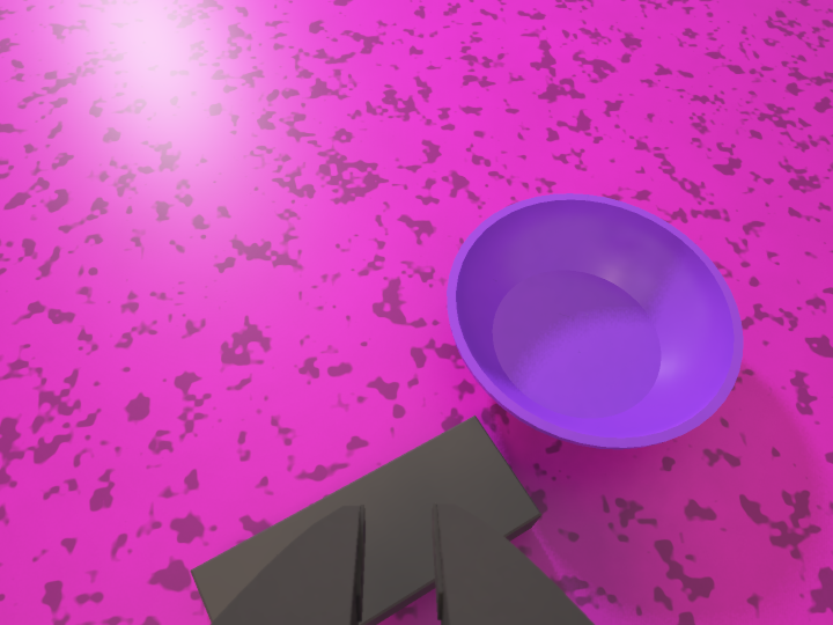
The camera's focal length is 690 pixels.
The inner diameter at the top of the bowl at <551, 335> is 4 inches.
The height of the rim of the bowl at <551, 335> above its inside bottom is 1 inch.
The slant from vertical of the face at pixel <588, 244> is 41 degrees.
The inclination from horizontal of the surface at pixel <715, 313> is 65 degrees.
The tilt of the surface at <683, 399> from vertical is 38 degrees.
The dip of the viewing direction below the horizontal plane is 58 degrees.
